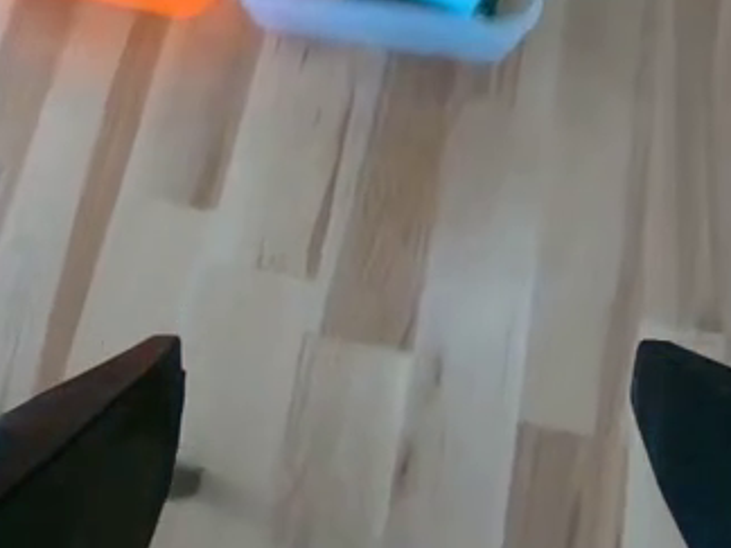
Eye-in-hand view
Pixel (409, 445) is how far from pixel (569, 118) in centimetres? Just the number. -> 16.1
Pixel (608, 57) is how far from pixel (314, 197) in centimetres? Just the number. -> 15.2
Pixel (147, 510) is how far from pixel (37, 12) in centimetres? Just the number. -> 31.9
